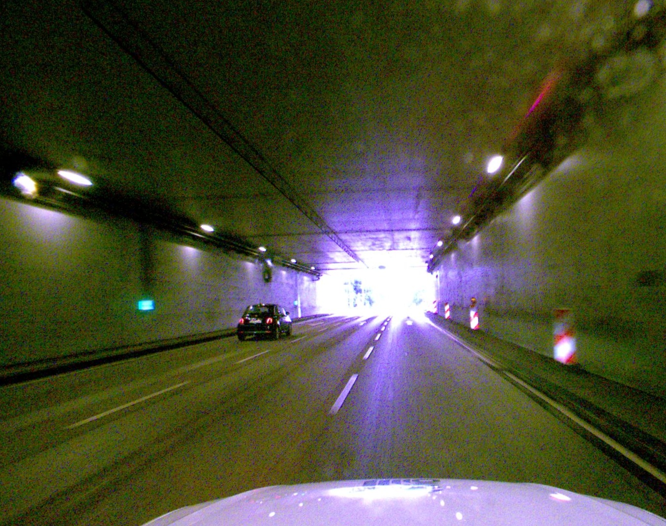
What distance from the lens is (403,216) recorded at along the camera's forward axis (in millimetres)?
21228

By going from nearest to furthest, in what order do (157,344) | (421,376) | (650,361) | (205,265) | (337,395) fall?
(650,361) < (337,395) < (421,376) < (157,344) < (205,265)

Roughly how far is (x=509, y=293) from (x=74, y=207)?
42.5ft

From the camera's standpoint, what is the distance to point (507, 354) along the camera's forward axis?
1085 centimetres

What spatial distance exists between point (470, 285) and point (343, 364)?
1304 cm

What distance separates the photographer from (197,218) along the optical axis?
20.1m

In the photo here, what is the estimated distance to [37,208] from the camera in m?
13.4

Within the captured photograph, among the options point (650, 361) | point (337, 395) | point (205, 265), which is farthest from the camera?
point (205, 265)

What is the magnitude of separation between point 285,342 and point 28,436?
39.6ft

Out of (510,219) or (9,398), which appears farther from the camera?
(510,219)

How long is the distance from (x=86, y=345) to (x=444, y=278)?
26.2m

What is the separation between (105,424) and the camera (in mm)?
6437

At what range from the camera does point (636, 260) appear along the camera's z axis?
641 centimetres

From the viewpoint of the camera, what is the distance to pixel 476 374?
8711mm

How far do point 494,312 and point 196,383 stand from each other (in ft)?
36.5

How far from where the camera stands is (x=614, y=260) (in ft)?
23.3

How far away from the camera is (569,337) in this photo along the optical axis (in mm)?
8689

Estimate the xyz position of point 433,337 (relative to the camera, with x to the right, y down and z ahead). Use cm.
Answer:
(387, 281, 1753)

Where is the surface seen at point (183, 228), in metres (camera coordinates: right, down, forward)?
(-6.00, -1.34, 20.93)

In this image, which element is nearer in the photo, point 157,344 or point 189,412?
point 189,412

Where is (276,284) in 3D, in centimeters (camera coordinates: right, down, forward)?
(-390, 164, 3626)

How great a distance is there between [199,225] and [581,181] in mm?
16980
